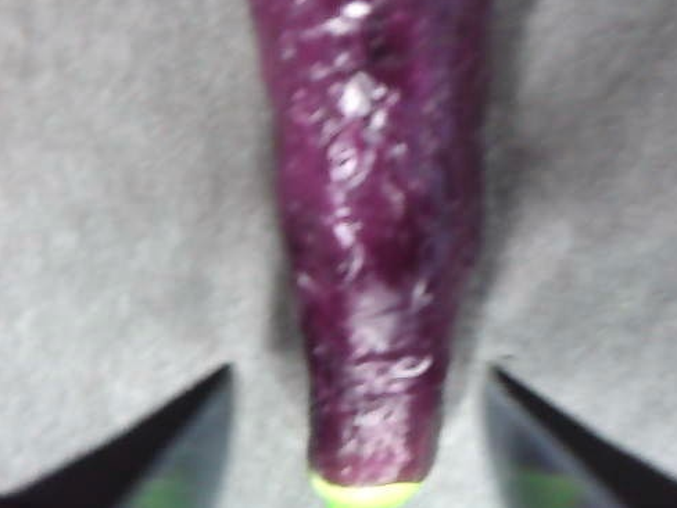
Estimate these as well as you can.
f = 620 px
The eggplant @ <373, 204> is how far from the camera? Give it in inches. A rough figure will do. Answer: 4 inches, roughly.
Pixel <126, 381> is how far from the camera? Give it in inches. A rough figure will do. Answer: 6 inches, roughly.
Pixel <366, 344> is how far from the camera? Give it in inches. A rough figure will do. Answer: 4 inches, roughly.
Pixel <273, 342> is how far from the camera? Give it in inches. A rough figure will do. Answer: 6 inches, roughly.
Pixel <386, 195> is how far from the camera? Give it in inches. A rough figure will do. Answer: 4 inches, roughly.
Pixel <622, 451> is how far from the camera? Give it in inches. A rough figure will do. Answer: 4 inches, roughly.
